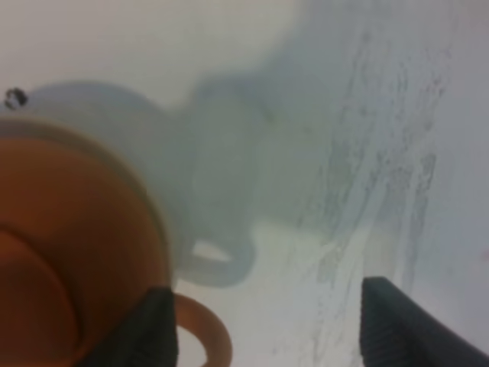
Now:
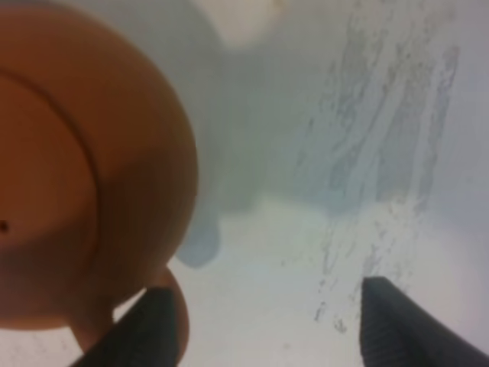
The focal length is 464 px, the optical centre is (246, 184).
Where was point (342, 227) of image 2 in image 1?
[331, 317]
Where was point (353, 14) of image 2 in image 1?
[337, 126]
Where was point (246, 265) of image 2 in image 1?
[239, 354]
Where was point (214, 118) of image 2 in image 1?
[211, 217]
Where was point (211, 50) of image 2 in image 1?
[210, 157]
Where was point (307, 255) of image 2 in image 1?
[298, 344]
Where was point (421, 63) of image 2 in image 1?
[400, 168]
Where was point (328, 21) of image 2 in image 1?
[315, 132]
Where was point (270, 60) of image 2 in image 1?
[263, 166]
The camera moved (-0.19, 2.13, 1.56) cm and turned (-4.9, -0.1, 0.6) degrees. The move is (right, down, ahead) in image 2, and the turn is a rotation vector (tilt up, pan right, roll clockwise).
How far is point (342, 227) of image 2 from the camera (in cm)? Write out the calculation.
In image 1: (331, 317)
Lens distortion: small
With the camera's turn undone = (331, 317) rotated by (4.9, 0.1, -0.6) degrees = (331, 274)
Parallax in y = 274 − 227 = 47 px
Pixels from centre = 274 − 184 = 90 px
Depth = (focal length × move down − pixels from centre × move ahead) / parallax = (464 × 2.13 − 90 × 1.56) / 47 = (988.32 − 140.4) / 47 = 847.92 / 47 = 18.0 cm
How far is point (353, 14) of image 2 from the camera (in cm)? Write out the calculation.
In image 1: (337, 126)
Lens distortion: small
With the camera's turn undone = (337, 126) rotated by (4.9, 0.1, -0.6) degrees = (338, 84)
Parallax in y = 84 − 14 = 70 px
Pixels from centre = 84 − 184 = -100 px
Depth = (focal length × move down − pixels from centre × move ahead) / parallax = (464 × 2.13 − (-100) × 1.56) / 70 = (988.32 − (-156)) / 70 = 1144.32 / 70 = 16.3 cm
